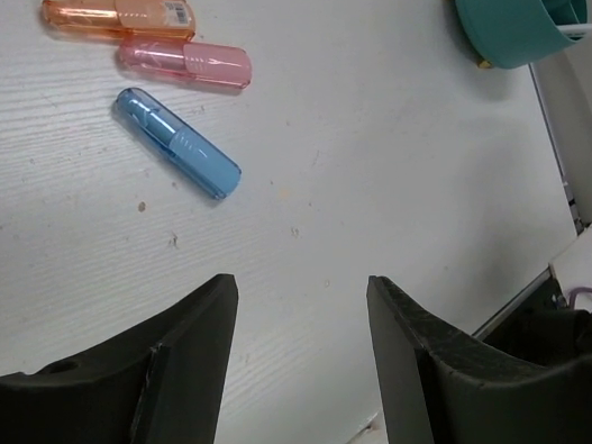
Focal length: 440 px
> Now find how far the organizer at (511, 11) is from the light blue capsule at (175, 157). Give it in cm. A rough figure will do. Format: JSON
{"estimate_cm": 38}
> I'm about to grab the light blue capsule. How wide is it? Give it in cm. A rough figure will do. Format: JSON
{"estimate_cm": 2}
> how big is the light blue capsule lengthwise
Give it in cm. A rough figure will do. Format: JSON
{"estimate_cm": 9}
> Between the light blue capsule and the organizer, what's closest to the camera? Format: JSON
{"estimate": "light blue capsule"}
